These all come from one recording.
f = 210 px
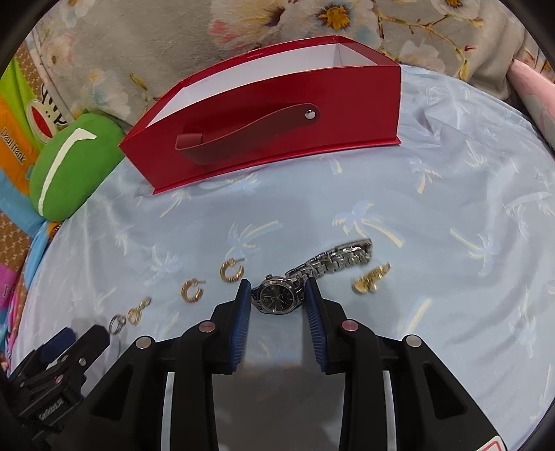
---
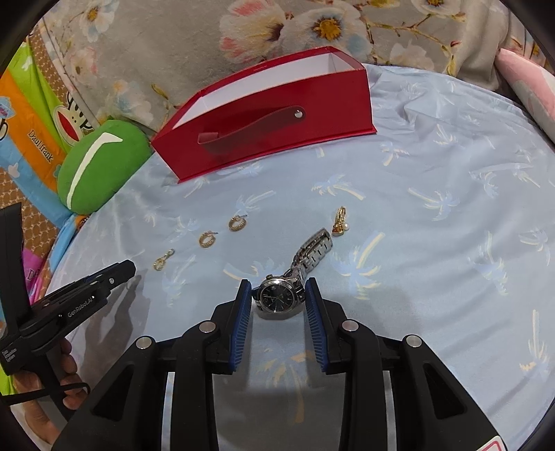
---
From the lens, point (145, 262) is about 21.9 centimeters away.
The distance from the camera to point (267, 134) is 25.9 centimeters.
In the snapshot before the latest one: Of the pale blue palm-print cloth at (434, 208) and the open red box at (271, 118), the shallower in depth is the pale blue palm-print cloth.
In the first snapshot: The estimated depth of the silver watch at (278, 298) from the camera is 12.0 centimeters.
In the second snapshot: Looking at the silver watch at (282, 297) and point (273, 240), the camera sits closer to the silver watch at (282, 297).
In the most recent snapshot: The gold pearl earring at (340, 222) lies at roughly 16.7 centimeters from the camera.
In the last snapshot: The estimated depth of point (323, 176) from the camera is 21.9 centimeters.
